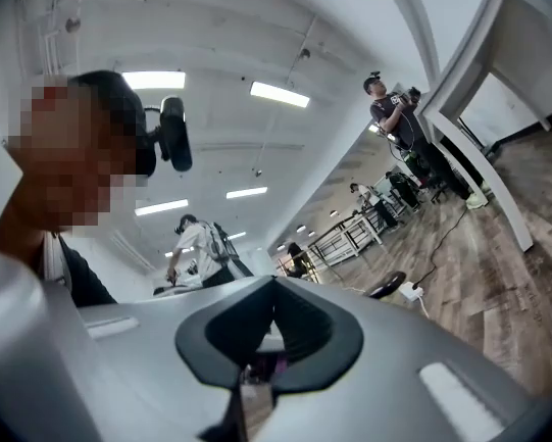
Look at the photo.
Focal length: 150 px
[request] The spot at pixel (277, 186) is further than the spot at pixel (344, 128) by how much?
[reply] 2.22 m
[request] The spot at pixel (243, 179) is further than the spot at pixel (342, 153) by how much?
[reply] 1.16 m
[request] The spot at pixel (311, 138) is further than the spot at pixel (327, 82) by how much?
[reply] 1.45 m
